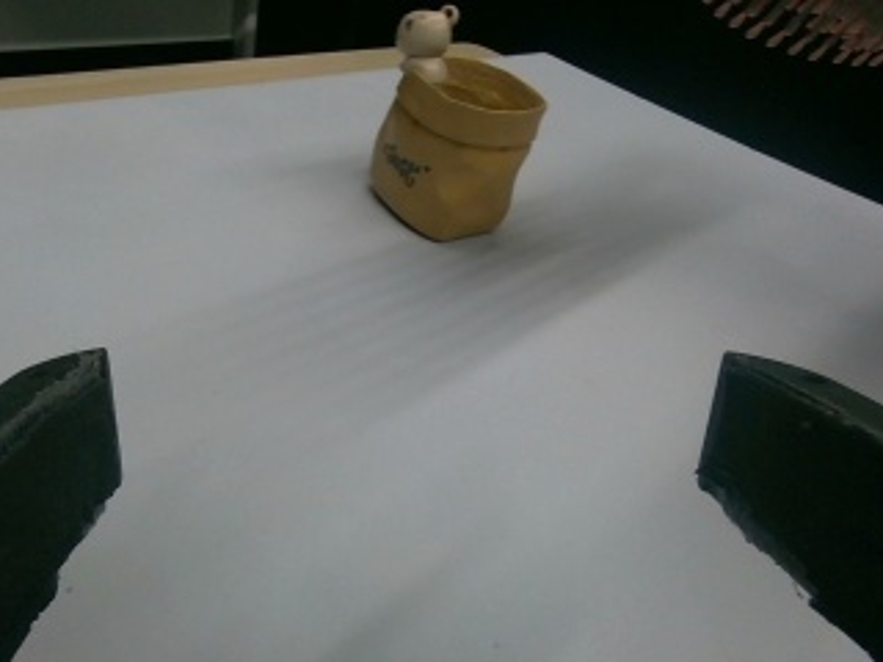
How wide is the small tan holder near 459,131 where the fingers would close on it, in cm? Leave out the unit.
7.5

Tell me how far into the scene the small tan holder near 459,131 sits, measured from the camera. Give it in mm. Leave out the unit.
290

